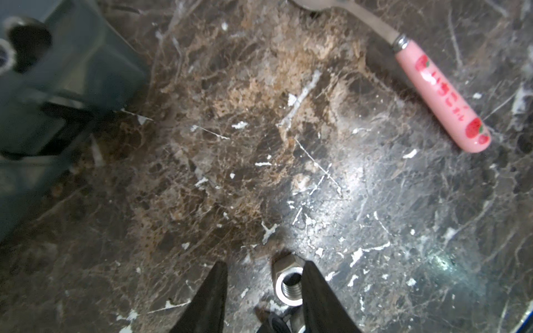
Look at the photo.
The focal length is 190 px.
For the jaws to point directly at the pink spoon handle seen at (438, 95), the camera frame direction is up.
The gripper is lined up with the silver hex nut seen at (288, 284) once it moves 1.6 centimetres to the right and 3.0 centimetres down.
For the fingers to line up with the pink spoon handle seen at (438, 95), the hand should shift 10.2 centimetres to the right.
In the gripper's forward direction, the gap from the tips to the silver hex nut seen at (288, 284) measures 1.5 centimetres.
